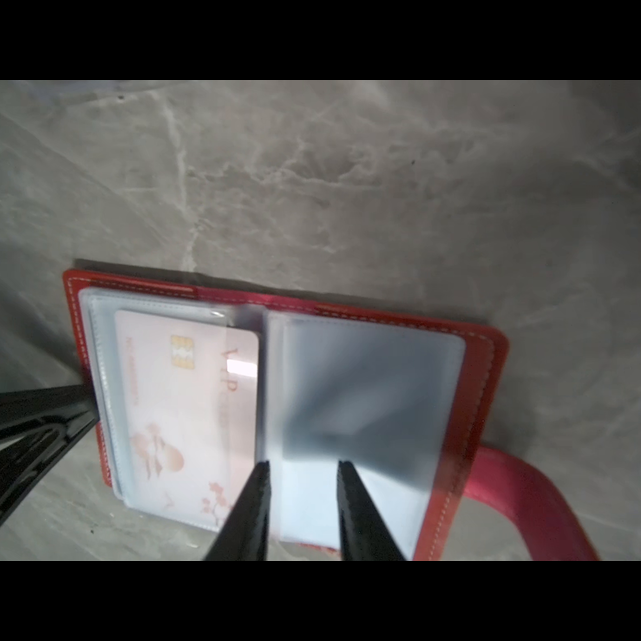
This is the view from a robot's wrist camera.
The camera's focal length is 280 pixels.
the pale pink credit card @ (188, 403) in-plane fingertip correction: 4.3cm left, 0.9cm up.
